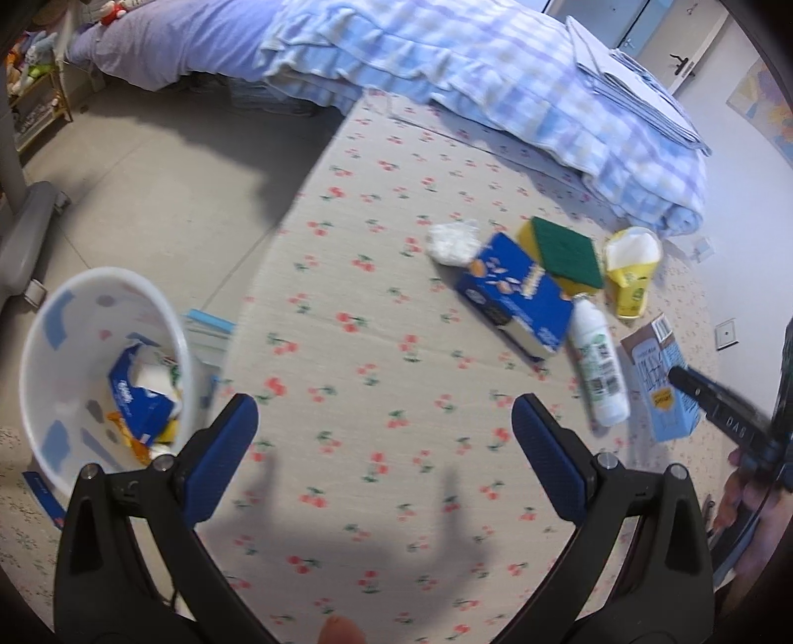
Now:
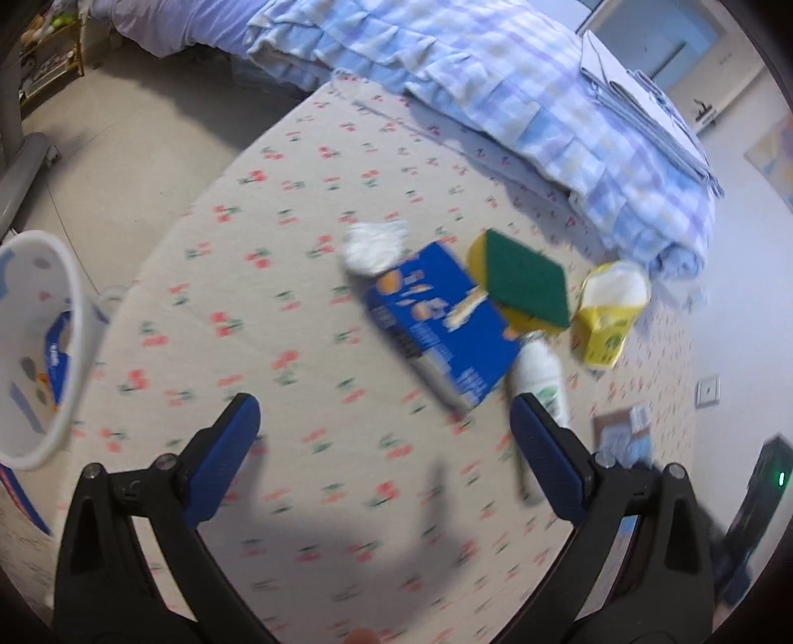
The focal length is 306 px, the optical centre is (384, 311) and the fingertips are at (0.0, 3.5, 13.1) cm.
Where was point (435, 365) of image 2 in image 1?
[521, 327]
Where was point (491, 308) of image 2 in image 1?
[549, 279]
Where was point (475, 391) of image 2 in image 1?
[549, 344]
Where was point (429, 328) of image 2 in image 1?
[511, 300]
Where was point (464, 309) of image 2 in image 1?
[529, 283]
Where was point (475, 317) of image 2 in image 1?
[541, 287]
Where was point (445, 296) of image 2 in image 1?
[515, 275]
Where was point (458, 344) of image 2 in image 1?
[533, 309]
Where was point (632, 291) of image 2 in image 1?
[647, 251]
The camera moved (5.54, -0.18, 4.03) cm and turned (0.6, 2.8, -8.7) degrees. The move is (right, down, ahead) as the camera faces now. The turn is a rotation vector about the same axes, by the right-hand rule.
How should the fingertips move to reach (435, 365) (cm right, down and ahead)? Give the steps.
Match in image 1: (521, 327)
Lens distortion: too large to triangulate
Depth ≈ 16.1 cm
Right of the camera = (x - centre x) × depth / focal length = (435 - 384) × 16.1 / 306 = 2.7 cm
Down from the camera = (y - centre y) × depth / focal length = (365 - 311) × 16.1 / 306 = 2.8 cm
Offset = (right, down, depth) - fingertips = (2.7, 2.8, 16.1) - (0.0, 3.5, 13.1) = (2.7, -0.7, 3.0) cm
Would the fingertips close on that exact spot? no
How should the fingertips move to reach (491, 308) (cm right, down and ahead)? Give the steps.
Match in image 1: (549, 279)
Lens distortion: too large to triangulate
Depth ≈ 18.2 cm
Right of the camera ≈ 6.7 cm
Down from the camera ≈ -0.2 cm
Offset = (right, down, depth) - fingertips = (6.7, -0.2, 18.2) - (0.0, 3.5, 13.1) = (6.7, -3.7, 5.1) cm
Would the fingertips close on that exact spot? no
